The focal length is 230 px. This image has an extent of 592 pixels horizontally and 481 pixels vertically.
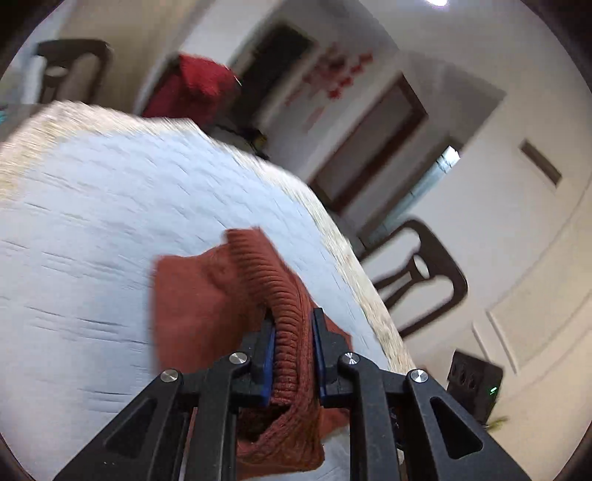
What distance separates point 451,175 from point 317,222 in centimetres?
129.6

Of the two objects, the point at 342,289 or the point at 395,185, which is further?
the point at 395,185

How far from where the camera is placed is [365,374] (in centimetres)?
6.9

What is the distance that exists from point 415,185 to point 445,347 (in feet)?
6.770

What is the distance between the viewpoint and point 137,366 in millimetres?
136

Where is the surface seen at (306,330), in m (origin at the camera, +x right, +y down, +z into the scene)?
(0.007, 0.035, 0.100)

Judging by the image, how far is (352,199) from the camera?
3033mm

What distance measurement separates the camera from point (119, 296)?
0.533ft

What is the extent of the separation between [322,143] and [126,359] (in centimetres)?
241.7

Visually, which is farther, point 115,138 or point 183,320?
point 115,138

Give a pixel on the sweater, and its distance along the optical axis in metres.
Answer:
(192, 296), 0.192 metres

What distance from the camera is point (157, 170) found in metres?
0.308

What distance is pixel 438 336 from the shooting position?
3.803 ft

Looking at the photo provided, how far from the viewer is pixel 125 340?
0.143 m

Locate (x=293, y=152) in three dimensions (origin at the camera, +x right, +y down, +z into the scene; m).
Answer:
(0.010, -1.200, 2.499)

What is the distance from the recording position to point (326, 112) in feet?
7.098

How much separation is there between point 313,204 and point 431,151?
2.636 meters

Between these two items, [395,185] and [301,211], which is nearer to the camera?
[301,211]
